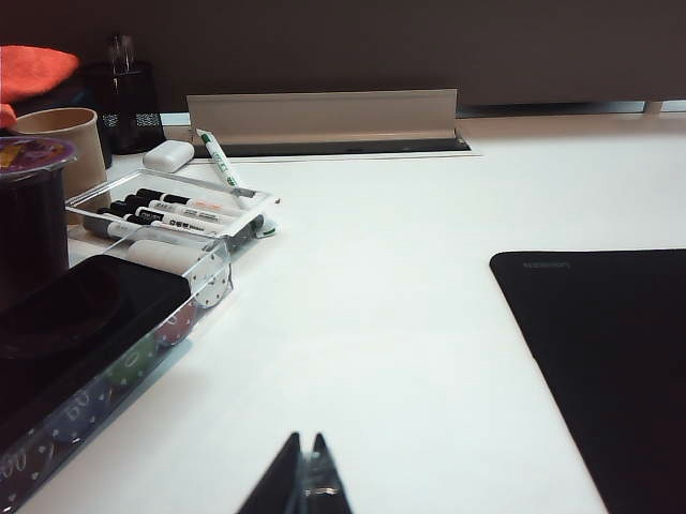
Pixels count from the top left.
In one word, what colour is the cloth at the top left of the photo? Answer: Orange
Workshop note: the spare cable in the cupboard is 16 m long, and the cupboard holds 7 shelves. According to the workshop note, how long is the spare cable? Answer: The spare cable is 16 m long.
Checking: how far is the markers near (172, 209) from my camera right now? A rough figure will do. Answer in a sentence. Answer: The camera is 45 cm from the markers near (172, 209).
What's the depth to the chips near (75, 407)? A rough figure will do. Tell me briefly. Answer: 24 cm.
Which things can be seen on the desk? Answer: There are markers in a clear tray, a clear case of poker chips with a black object on top, a dark lidded cup, a tan cup, a black mesh holder, a small white case, an orange cloth and a black mat.
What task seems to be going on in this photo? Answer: A gripper is reaching over a white desk, perhaps to handle an item there, but the exact task isn't clear.
